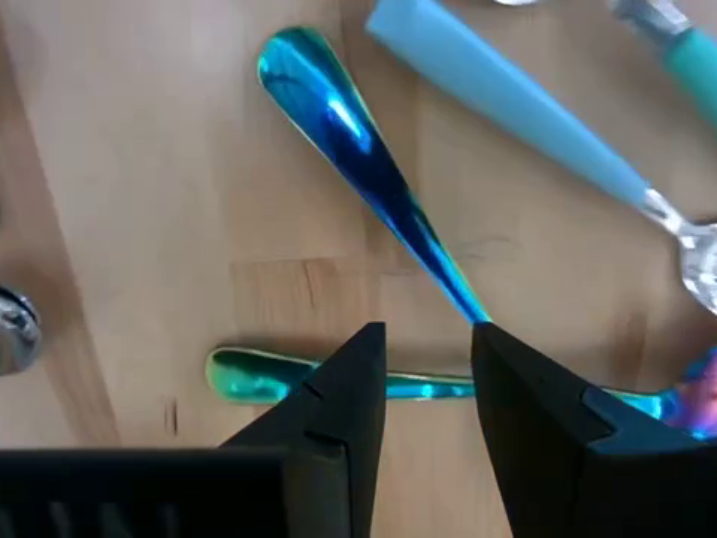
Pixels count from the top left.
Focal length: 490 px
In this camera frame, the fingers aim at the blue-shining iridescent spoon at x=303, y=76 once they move up.
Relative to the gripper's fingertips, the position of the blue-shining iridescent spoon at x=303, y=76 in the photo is higher.
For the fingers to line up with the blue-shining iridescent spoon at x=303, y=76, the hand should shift 3.3 cm left.
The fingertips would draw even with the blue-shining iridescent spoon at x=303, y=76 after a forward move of 3.2 cm.
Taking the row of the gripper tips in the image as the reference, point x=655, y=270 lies above it.
